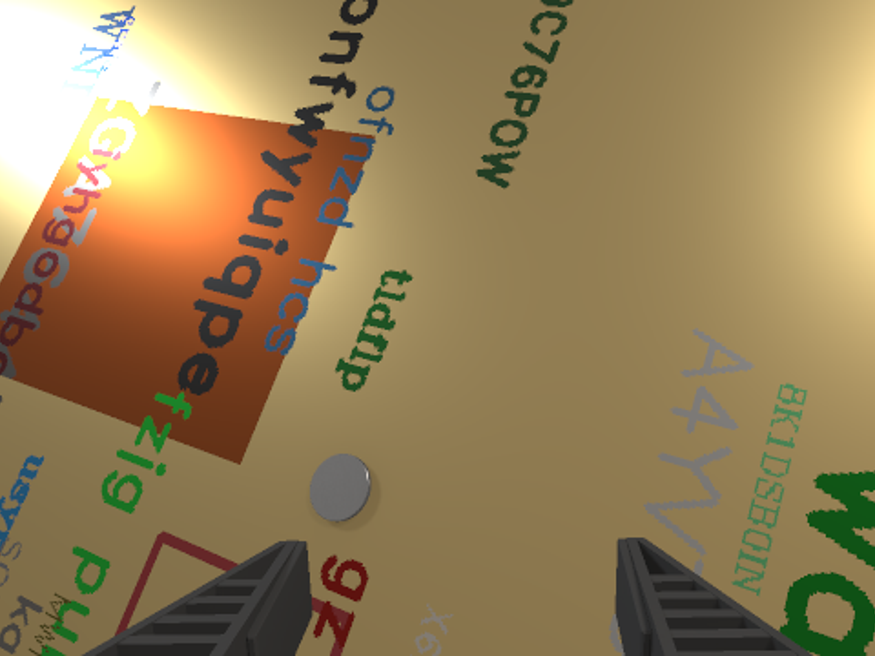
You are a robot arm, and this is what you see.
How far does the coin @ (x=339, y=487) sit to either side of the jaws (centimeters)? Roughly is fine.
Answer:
5 centimeters left
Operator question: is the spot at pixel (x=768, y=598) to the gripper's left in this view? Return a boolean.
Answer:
false
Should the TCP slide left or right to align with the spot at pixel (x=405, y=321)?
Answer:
left
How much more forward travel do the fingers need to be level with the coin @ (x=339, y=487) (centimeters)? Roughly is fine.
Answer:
9 centimeters
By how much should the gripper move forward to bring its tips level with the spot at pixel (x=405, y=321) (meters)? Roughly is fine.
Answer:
0.12 meters
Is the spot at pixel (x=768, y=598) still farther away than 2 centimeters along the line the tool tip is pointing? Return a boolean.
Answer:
true
